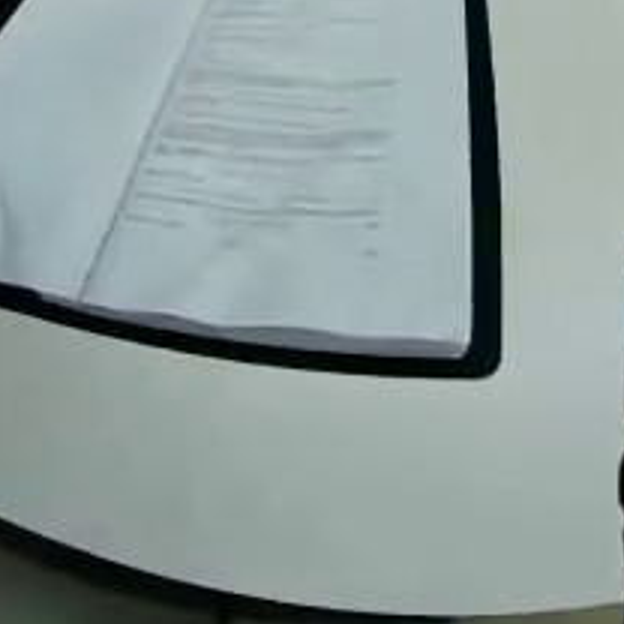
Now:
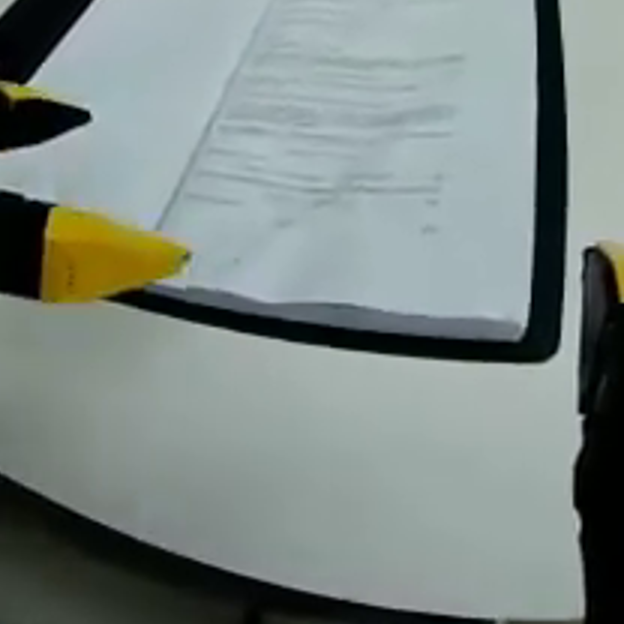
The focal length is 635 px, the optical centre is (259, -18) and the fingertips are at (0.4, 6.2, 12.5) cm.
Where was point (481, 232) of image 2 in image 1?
[420, 255]
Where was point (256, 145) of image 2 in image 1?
[194, 165]
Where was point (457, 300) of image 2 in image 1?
[399, 321]
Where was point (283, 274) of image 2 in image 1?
[229, 296]
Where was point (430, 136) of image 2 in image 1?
[366, 159]
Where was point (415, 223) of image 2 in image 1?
[357, 246]
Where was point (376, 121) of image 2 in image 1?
[311, 143]
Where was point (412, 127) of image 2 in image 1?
[347, 150]
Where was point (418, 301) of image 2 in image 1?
[363, 322]
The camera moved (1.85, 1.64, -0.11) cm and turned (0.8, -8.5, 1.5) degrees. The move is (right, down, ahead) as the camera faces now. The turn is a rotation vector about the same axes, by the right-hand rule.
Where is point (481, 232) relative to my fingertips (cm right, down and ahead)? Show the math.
In image 1: (420, 255)
Lens distortion: too large to triangulate
Depth ≈ 25.4 cm
Right of the camera ≈ 9.8 cm
Down from the camera ≈ 11.1 cm
From the fingertips = (right, down, depth) - fingertips = (9.8, 11.1, 25.4) - (0.4, 6.2, 12.5) = (9.4, 4.9, 12.9) cm
Between the fingers? no
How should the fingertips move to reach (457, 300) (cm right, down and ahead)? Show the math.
In image 1: (399, 321)
Lens distortion: too large to triangulate
Depth ≈ 22.9 cm
Right of the camera ≈ 8.1 cm
Down from the camera ≈ 13.1 cm
From the fingertips = (right, down, depth) - fingertips = (8.1, 13.1, 22.9) - (0.4, 6.2, 12.5) = (7.7, 6.9, 10.4) cm
Between the fingers? no
